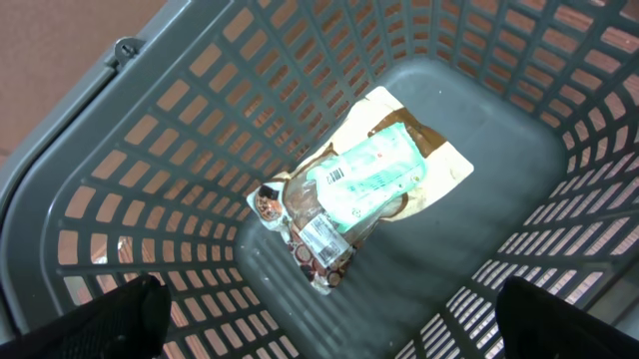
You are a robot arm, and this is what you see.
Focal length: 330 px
Query: Robot hand: nearer to the teal pouch at [374, 172] or to the grey basket at [559, 171]?
Result: My pick is the teal pouch.
Query: What's the forward offset of the printed barcode at [334, 177] from the fingertips along the tool axis?
Result: Roughly 24.4 centimeters.
Query: The printed barcode at [334, 177] sits on which side of the fingers, left or right?
Result: From what I can see, right.
